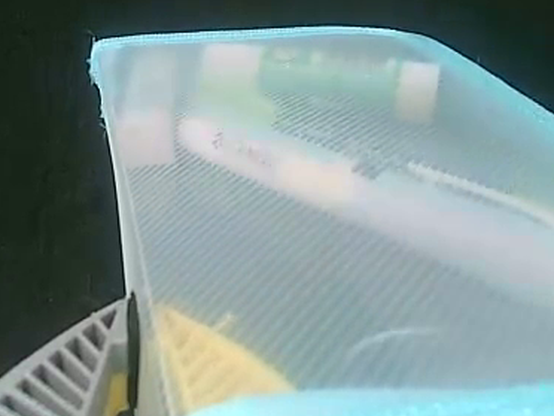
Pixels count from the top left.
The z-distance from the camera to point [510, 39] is 33.3 cm.
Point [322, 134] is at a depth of 26.7 cm.
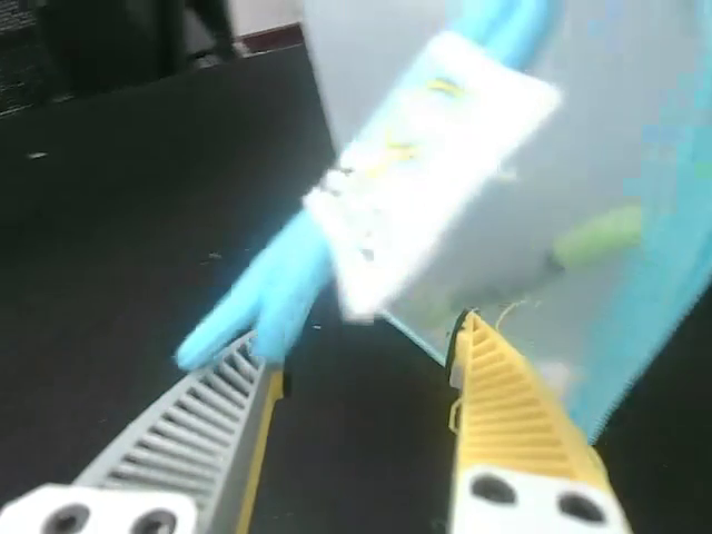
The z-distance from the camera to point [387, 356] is 29.1 cm.
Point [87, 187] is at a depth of 41.1 cm.
